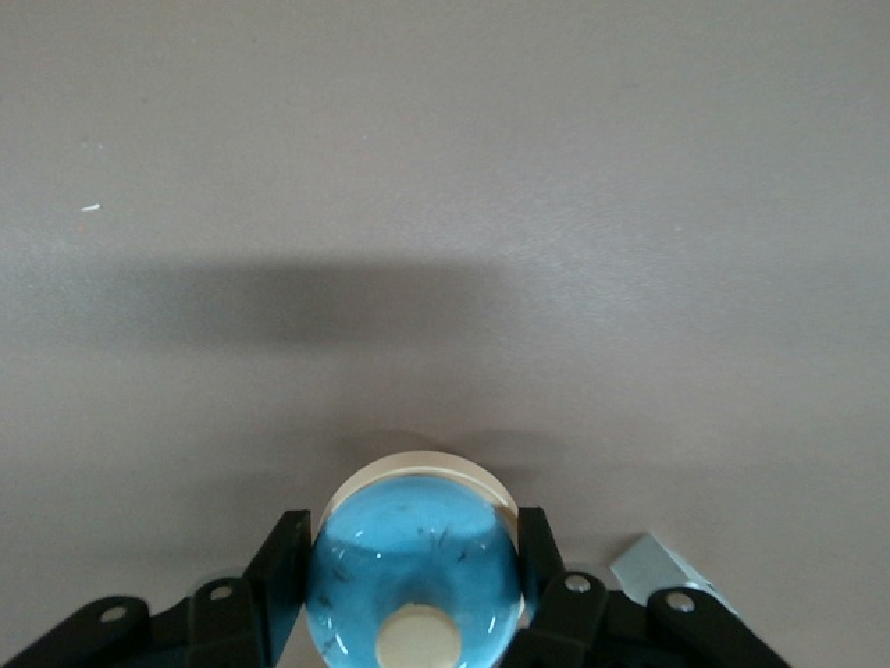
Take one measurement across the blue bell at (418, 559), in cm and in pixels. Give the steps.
Actual size ≈ 5.2 cm
Edges: (312, 559), (518, 559)
Apparent size = 518 − 312 = 206 px
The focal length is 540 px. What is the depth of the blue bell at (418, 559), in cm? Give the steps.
Distance from the camera = focal length × actual size / apparent size = 540 × 5.2 / 206 = 13.6 cm
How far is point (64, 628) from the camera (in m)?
0.100
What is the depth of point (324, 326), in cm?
18.6
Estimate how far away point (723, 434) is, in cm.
18.9
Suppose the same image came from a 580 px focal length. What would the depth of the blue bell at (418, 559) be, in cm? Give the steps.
Distance from the camera = focal length × actual size / apparent size = 580 × 5.2 / 206 = 14.6 cm
